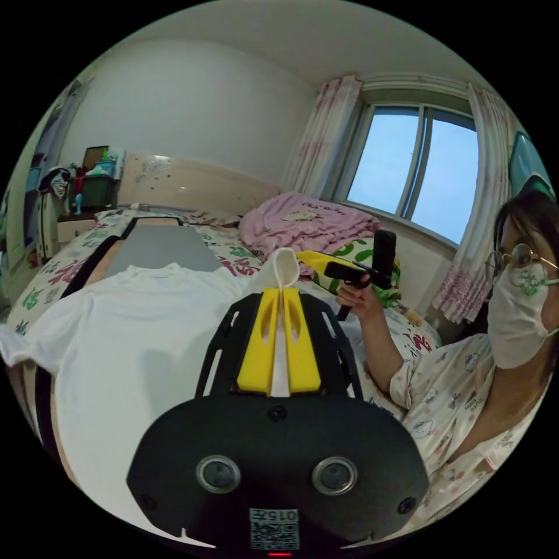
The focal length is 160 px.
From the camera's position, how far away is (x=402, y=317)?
1.04m

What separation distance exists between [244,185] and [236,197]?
264 millimetres

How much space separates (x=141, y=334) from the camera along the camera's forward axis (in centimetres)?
30.6

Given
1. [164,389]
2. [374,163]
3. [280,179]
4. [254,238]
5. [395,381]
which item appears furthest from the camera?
[280,179]

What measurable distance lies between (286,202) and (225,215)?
0.78 metres

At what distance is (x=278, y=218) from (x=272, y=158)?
1.94 metres

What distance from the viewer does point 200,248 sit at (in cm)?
95.2

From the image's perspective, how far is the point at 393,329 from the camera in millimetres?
800

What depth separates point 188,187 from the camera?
74.48 inches

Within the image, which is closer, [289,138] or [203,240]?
[203,240]

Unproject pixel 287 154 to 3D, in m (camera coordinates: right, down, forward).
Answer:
(0.112, -2.432, 2.466)

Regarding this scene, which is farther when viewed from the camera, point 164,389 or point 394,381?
point 394,381

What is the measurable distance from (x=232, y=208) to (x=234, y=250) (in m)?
1.69

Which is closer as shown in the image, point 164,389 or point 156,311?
point 164,389

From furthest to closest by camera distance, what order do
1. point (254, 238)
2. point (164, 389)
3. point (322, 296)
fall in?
point (254, 238) → point (322, 296) → point (164, 389)

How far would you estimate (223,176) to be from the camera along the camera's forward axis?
2121mm

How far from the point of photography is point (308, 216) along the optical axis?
4.256 feet

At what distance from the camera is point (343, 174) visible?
216.6cm

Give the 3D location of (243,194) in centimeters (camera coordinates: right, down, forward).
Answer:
(-62.5, -152.5, 244.0)

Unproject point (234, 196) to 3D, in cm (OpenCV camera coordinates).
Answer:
(-76.0, -144.8, 236.7)

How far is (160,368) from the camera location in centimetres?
26.3

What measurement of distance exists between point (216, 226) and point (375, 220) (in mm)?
1663

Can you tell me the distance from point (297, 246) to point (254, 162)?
2.22m
